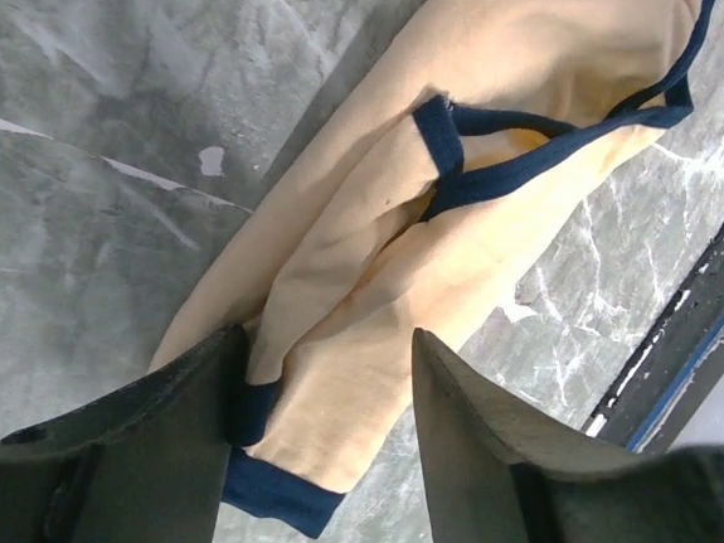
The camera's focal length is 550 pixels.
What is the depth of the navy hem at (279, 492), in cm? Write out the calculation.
Actual size ~ 1.4 cm
Edge pixels: (269, 517), (288, 473)
Size in pixels = sqrt((288 - 269)**2 + (517 - 473)**2) = 48 px
Distance = focal length * actual size / size in pixels = 550 * 1.4 / 48 = 16.0 cm
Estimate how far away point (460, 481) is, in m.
0.089
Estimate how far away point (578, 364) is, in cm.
26.5
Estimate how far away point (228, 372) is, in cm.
13.2
